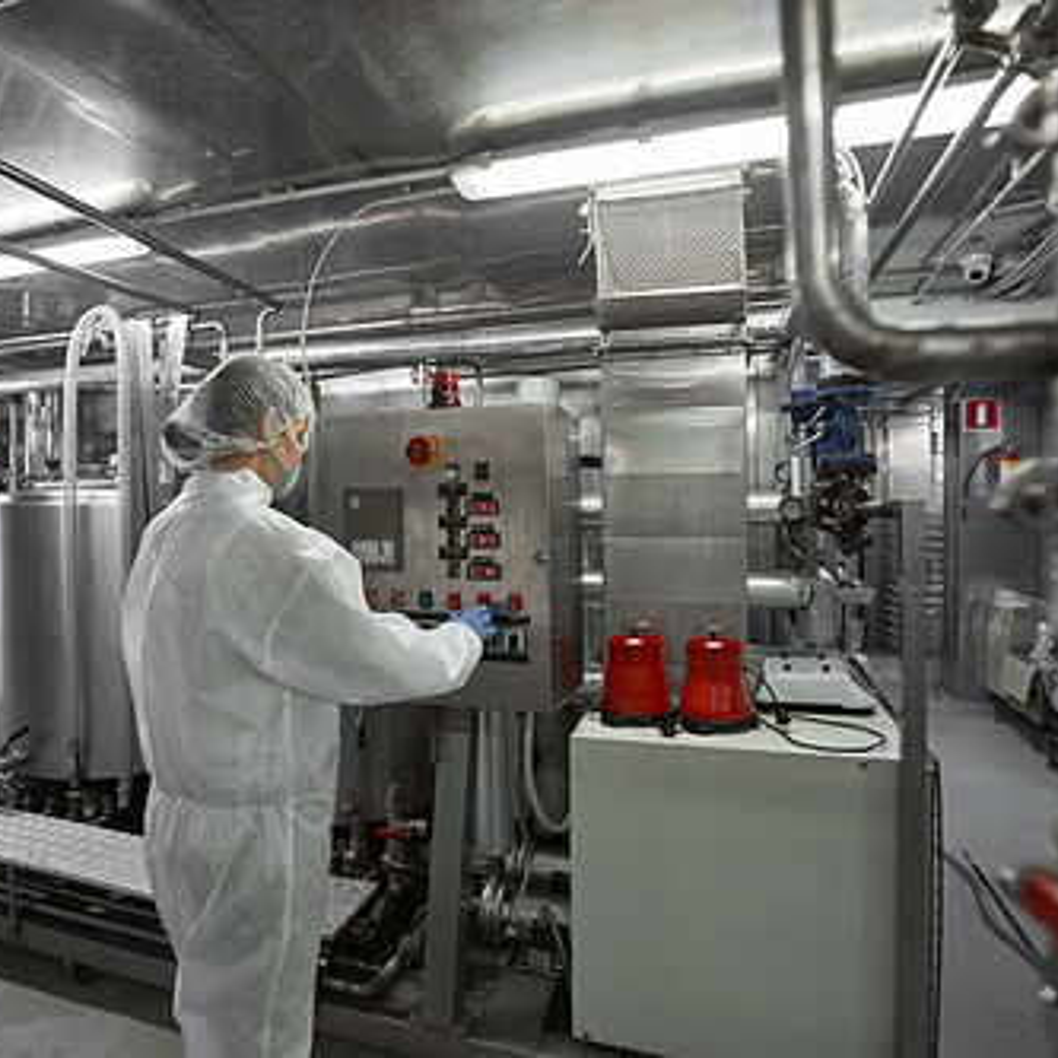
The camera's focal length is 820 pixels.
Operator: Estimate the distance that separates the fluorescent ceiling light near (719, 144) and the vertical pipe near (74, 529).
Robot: approximately 2.09 m
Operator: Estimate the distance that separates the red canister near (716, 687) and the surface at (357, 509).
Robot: approximately 1.05 m
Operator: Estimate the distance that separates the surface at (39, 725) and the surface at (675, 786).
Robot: approximately 2.08 m
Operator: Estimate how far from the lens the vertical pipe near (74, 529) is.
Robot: approximately 2.50 m
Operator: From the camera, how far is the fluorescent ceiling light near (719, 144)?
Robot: approximately 1.95 m
